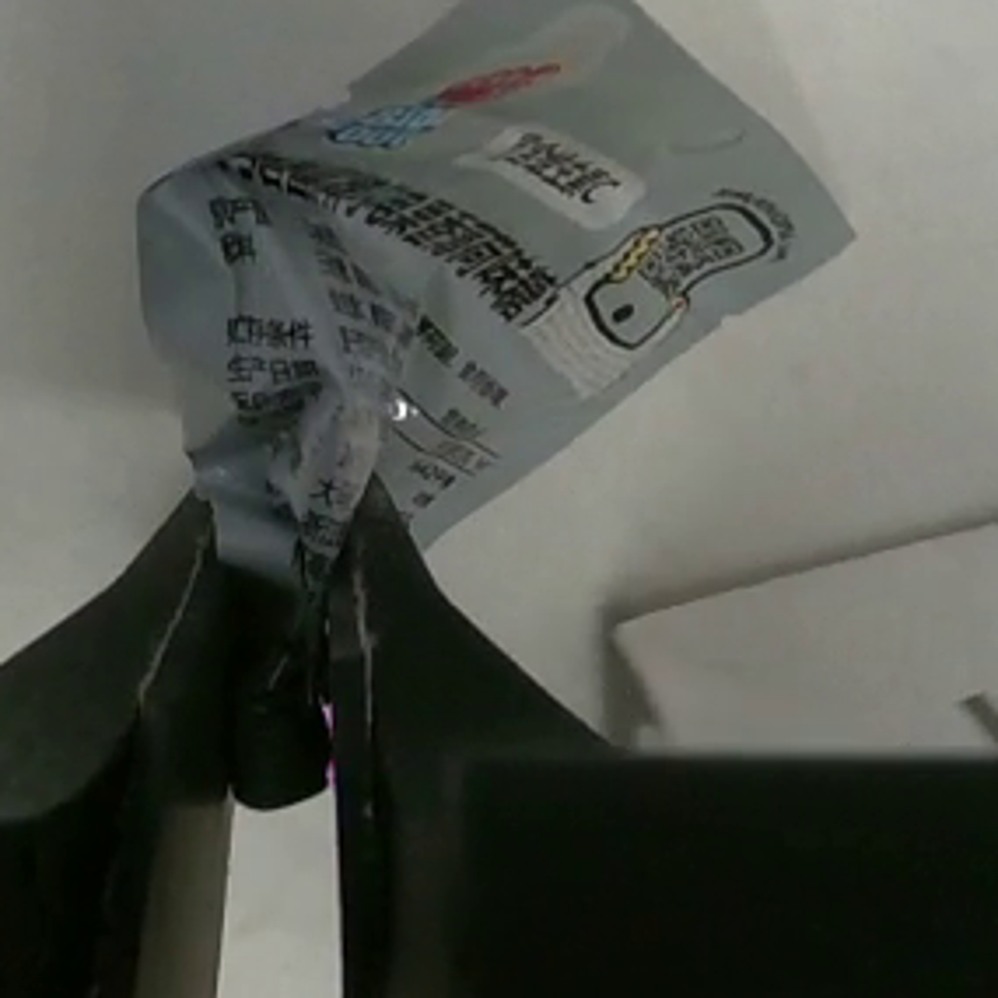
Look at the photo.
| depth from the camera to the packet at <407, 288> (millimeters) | 118 |
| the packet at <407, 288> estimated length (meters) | 0.060 |
